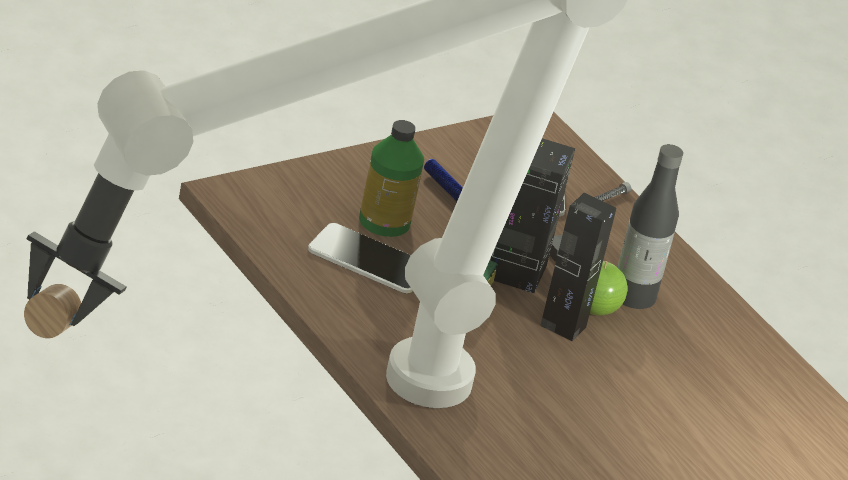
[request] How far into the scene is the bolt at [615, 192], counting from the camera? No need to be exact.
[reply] Approx. 4.6 metres
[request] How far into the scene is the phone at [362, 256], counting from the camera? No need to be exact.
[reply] Approx. 4.4 metres
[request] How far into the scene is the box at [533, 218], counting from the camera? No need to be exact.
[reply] Approx. 4.4 metres
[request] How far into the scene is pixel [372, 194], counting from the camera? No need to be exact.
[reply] Approx. 4.4 metres
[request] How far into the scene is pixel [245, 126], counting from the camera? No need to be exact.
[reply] Approx. 6.2 metres
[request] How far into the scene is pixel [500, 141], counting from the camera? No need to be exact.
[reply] Approx. 4.0 metres
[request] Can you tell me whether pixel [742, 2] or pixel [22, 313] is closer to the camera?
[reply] Pixel [22, 313]
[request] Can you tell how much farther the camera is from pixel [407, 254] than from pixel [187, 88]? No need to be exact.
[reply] Approx. 0.6 metres
